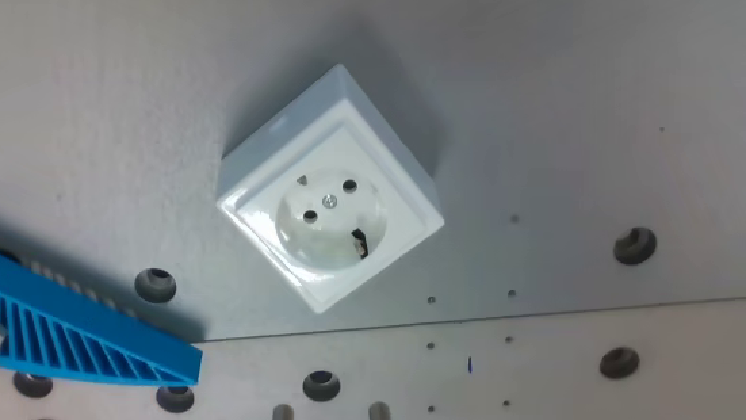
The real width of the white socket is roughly 0.06 m.
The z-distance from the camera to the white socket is 0.31 m.
